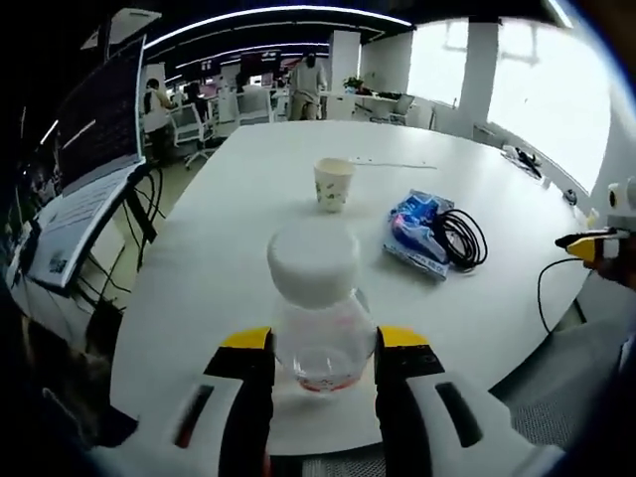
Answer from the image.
greater camera distance (the spot at <225, 109>, the tabletop at <248, 189>): the spot at <225, 109>
distance from the spot at <488, 149> to the spot at <225, 109>: 170.4 inches
depth margin the spot at <297, 169> over the spot at <227, 236>: 7.3 inches
